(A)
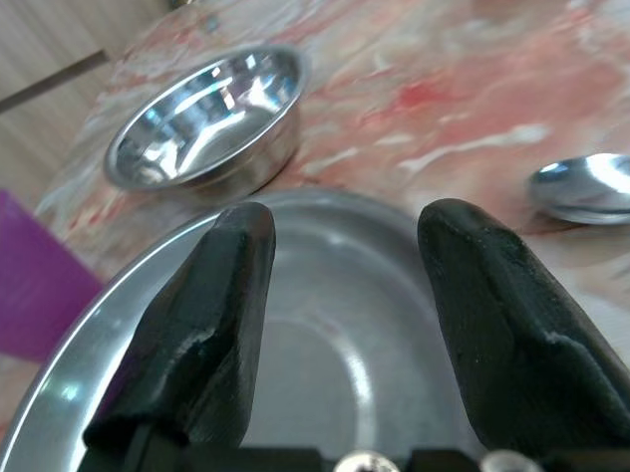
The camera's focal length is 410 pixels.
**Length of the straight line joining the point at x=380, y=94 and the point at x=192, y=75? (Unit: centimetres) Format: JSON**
{"value_cm": 13.4}

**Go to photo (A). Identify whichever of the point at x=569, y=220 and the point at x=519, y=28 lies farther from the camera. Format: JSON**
{"value": "point at x=519, y=28"}

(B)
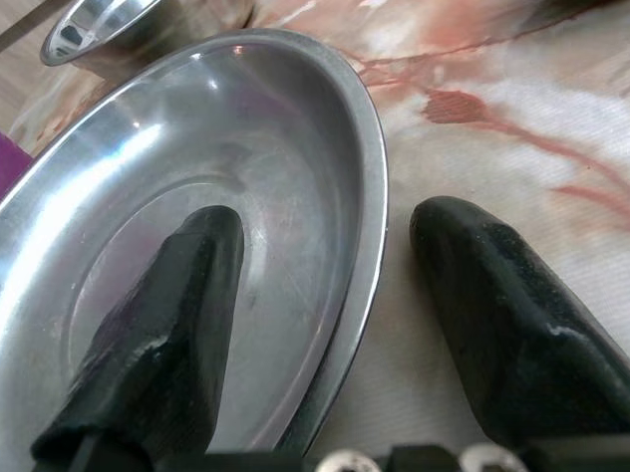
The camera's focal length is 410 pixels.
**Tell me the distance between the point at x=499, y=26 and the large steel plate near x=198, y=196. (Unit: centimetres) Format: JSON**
{"value_cm": 12.6}

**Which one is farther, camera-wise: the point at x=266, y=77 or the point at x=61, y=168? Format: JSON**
{"value": "point at x=61, y=168"}

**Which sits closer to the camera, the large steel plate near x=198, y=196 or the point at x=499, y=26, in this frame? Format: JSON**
{"value": "point at x=499, y=26"}

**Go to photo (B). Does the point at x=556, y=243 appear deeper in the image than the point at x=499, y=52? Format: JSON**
{"value": false}

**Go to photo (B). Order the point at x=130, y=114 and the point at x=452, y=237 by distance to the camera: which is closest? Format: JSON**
{"value": "point at x=452, y=237"}

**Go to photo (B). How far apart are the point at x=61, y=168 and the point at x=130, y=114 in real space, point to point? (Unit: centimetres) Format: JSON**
{"value_cm": 4.0}

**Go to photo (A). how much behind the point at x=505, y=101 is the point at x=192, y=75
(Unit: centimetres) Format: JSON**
{"value_cm": 6.3}

